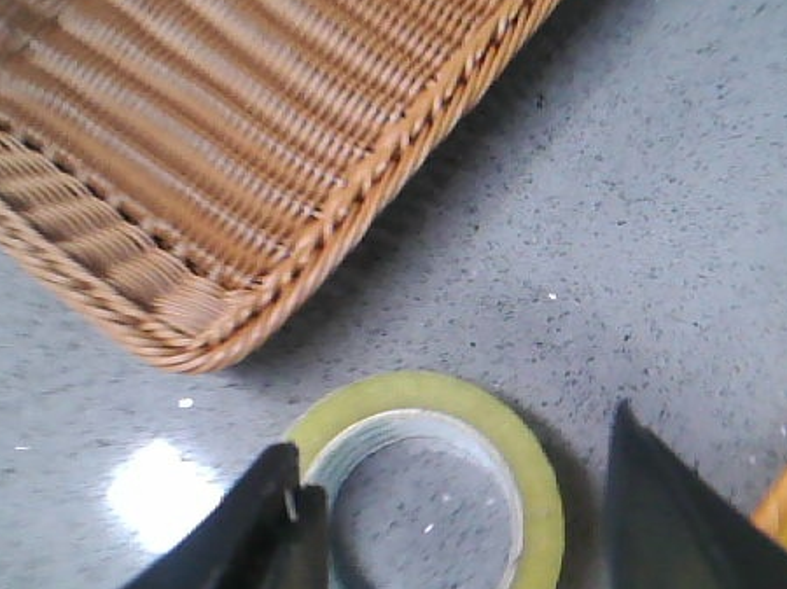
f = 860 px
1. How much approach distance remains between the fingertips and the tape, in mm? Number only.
178
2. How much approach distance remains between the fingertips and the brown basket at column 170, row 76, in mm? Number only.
315
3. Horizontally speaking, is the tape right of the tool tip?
no
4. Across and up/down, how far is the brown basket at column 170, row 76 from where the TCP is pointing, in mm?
134 to the left, 11 up
